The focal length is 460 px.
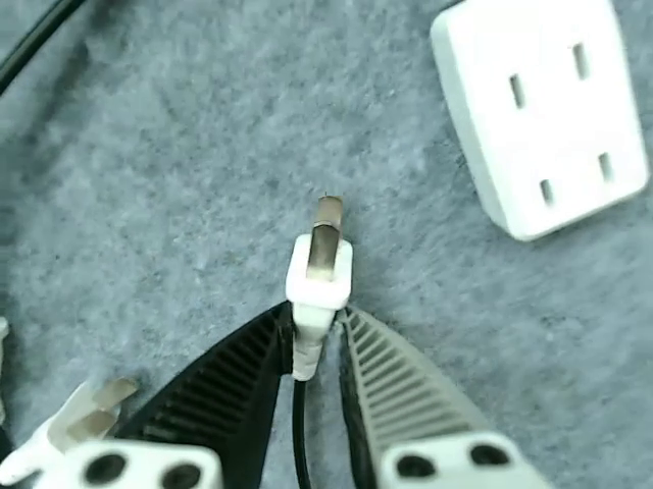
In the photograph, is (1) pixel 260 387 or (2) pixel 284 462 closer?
(1) pixel 260 387

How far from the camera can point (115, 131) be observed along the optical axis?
10.9cm

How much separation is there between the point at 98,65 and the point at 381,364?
9.1 centimetres

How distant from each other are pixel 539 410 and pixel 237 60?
133mm

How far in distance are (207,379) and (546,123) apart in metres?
0.084

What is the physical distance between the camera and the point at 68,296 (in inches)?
5.06

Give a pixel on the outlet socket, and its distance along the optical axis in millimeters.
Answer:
(546, 113), 87 millimeters

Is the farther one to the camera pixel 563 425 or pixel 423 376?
pixel 563 425

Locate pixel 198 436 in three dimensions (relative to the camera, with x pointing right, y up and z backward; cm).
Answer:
(-2.3, -3.4, -8.1)

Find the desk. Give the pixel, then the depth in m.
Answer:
(154,204), 0.116 m

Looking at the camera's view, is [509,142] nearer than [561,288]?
Yes

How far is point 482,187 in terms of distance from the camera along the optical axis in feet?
0.343

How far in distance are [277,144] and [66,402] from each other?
0.097 metres

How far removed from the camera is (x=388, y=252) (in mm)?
121

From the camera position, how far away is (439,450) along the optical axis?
0.248ft

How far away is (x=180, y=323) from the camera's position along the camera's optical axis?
0.132 meters

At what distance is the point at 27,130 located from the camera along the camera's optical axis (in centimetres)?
10.9

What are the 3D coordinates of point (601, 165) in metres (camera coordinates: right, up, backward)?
(0.055, 0.016, -0.093)

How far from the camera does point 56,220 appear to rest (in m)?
0.119
